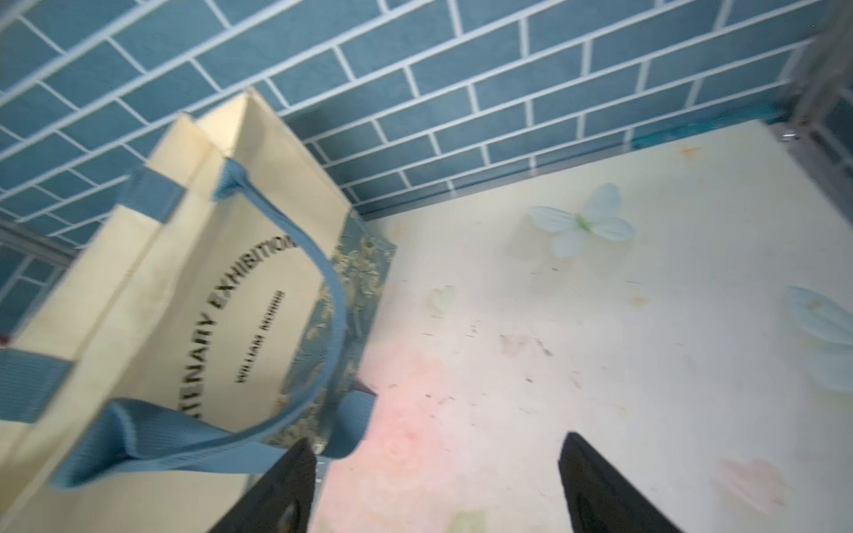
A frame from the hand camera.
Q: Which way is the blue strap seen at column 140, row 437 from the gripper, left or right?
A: Left for the blue strap seen at column 140, row 437.
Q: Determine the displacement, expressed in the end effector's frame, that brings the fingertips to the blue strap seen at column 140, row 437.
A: Move the gripper 6.9 in left, 2.9 in down and 2.2 in forward.
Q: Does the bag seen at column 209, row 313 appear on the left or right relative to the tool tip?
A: The answer is left.
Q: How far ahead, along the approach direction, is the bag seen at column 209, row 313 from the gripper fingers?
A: Roughly 5.2 in ahead of the tips.
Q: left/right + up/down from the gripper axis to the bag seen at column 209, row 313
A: In the gripper frame, pointing the fingers straight at the bag seen at column 209, row 313 calls for a shift of 6.8 in left and 1.6 in down.
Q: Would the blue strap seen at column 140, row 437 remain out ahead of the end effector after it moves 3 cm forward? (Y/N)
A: Y
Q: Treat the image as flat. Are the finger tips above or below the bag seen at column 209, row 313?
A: In the image, the finger tips are below the bag seen at column 209, row 313.
